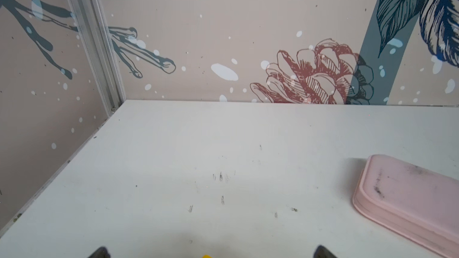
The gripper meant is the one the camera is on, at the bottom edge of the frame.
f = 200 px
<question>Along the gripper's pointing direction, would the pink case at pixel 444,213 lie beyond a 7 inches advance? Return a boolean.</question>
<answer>false</answer>
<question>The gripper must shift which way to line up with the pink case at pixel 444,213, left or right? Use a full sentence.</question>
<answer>Horizontally, the pink case at pixel 444,213 is offset from the gripper to the right.</answer>
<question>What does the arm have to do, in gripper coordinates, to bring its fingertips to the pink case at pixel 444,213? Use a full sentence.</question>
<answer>Using the gripper's own axes, the move from the fingertips to the pink case at pixel 444,213 is 9.0 inches to the right, 2.3 inches down and 3.2 inches forward.</answer>
